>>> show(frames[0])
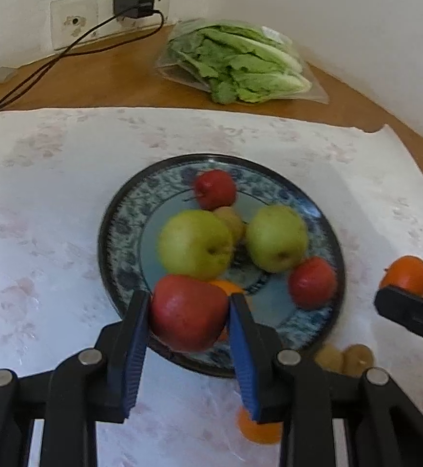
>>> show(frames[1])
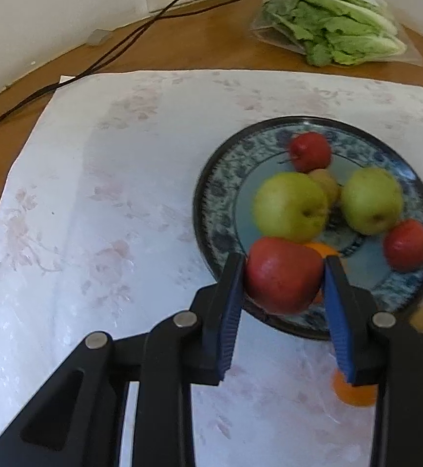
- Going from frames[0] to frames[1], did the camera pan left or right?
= left
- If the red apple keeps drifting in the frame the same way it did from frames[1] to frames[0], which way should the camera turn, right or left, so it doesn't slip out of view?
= left
